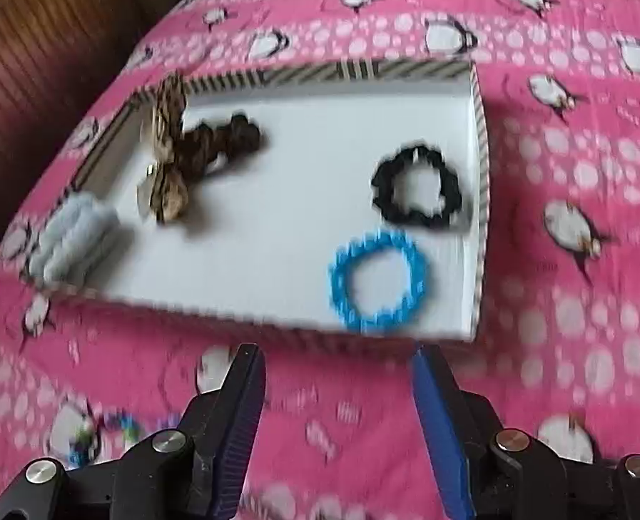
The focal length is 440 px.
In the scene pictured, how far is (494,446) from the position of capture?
0.074 metres

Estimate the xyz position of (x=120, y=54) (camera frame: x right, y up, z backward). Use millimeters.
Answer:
(-340, 344, -633)

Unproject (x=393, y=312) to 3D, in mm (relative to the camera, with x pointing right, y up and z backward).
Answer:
(40, -29, -235)

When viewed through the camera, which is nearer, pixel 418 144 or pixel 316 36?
pixel 418 144

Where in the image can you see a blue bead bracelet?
(378, 282)

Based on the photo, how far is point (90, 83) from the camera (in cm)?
59.1

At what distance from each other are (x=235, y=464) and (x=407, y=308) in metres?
0.164

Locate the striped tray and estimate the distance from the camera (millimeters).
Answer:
(271, 322), 214 millimeters

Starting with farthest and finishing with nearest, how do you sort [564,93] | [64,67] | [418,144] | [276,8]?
[64,67] → [276,8] → [564,93] → [418,144]

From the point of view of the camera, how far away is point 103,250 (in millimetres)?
312

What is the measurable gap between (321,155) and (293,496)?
0.762 feet

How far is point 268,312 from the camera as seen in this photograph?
0.852 ft

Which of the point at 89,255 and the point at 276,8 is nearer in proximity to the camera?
the point at 89,255

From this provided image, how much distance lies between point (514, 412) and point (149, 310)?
209 millimetres

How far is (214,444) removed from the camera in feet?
0.256

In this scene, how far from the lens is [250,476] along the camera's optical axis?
20.9 cm

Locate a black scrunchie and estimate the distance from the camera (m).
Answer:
[417, 186], 0.284 m

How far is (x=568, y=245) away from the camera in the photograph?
9.30 inches

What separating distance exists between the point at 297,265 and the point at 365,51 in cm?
23.8

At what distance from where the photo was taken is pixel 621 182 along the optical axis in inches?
9.81
